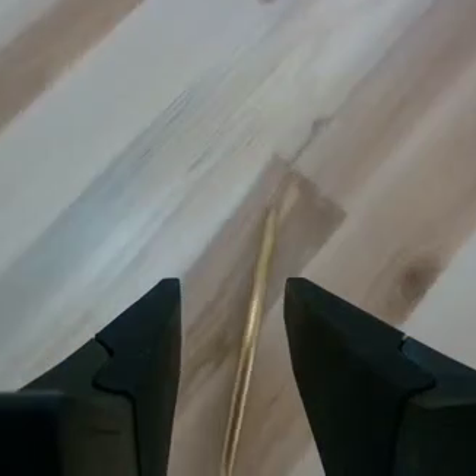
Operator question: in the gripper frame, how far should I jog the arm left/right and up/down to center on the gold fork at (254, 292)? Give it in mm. The alignment correction needed for the gold fork at (254, 292) in the gripper's frame is 15 millimetres to the right and 37 millimetres down.
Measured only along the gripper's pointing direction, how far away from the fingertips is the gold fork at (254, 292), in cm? Approximately 7.1 centimetres.
